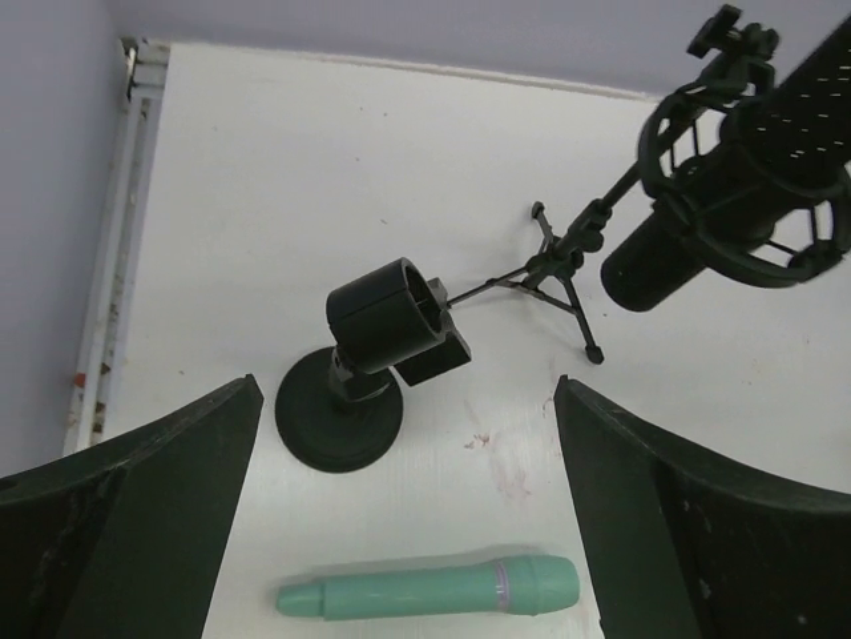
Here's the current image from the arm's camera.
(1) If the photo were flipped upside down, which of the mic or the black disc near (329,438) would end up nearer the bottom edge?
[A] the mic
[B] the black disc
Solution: A
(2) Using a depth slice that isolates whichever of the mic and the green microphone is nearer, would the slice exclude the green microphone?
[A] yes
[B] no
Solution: A
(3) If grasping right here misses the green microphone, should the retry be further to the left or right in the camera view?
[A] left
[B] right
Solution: B
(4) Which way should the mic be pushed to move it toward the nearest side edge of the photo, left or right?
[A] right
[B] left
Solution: A
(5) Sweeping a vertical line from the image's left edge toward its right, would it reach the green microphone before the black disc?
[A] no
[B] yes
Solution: A
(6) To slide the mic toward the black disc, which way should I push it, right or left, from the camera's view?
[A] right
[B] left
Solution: B
